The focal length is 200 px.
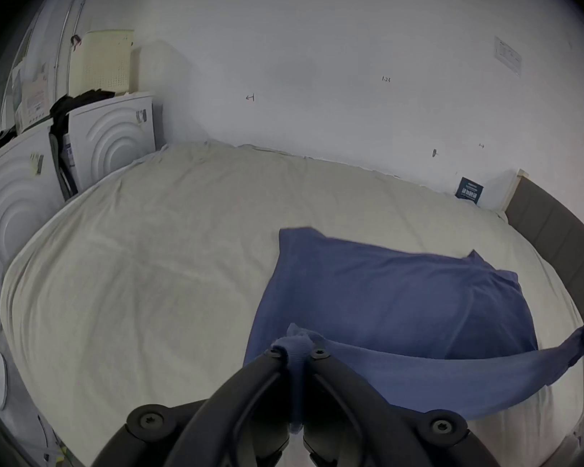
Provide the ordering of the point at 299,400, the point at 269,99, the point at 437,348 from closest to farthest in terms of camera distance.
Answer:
the point at 299,400
the point at 437,348
the point at 269,99

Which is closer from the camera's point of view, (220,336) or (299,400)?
(299,400)

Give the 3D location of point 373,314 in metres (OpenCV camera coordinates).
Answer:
(0.116, 0.115, 0.262)

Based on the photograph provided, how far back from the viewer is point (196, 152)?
2.661ft

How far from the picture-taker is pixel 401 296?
29.1 cm

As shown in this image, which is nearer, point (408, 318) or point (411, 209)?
point (408, 318)

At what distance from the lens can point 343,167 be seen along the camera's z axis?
84.6cm

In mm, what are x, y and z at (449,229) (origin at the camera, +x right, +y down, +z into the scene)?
(480, -21, 507)

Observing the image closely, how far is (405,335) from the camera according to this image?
0.235 metres

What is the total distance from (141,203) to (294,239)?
40.9 centimetres

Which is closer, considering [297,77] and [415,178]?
[297,77]

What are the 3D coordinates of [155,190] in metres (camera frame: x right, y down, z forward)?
(-0.386, -0.129, 0.496)

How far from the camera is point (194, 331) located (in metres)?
0.218

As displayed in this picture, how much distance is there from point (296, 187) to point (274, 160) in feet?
0.914

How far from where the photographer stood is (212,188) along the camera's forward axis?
0.520 meters

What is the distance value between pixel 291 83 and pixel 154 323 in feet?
3.472

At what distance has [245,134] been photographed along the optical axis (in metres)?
1.020

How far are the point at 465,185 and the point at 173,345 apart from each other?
4.455 feet

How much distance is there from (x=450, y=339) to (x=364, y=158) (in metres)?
0.918

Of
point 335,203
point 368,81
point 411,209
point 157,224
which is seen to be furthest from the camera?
point 368,81

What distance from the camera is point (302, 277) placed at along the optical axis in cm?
30.7

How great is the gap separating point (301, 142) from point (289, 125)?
0.359 ft

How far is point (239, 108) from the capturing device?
94.7 centimetres
